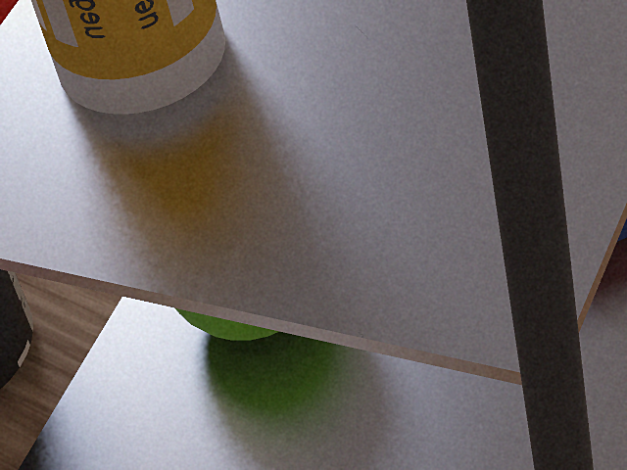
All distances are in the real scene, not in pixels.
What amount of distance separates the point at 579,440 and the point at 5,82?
23.0cm

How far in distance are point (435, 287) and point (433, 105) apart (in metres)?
0.074

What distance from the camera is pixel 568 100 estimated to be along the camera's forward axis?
601 mm

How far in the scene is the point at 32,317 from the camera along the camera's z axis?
796 millimetres

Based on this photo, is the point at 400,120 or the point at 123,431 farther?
the point at 123,431

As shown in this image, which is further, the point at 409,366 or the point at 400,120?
the point at 409,366

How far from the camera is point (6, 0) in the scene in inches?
34.40

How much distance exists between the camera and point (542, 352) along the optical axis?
0.509 metres

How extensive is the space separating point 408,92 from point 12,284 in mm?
214

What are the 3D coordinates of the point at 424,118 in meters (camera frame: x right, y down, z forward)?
(0.034, -0.035, 0.606)

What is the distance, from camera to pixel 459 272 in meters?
0.561

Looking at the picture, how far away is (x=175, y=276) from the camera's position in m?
0.578

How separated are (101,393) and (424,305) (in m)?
0.233

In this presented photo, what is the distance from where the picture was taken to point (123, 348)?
0.769 metres

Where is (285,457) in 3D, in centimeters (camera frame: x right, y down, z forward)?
(-1.0, 8.0, 72.0)

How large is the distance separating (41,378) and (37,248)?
0.610 feet

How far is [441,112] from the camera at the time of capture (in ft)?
1.990

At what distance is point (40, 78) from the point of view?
2.128 ft

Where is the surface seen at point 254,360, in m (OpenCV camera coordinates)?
(-0.022, 0.048, 0.754)

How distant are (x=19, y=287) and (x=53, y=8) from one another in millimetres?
193
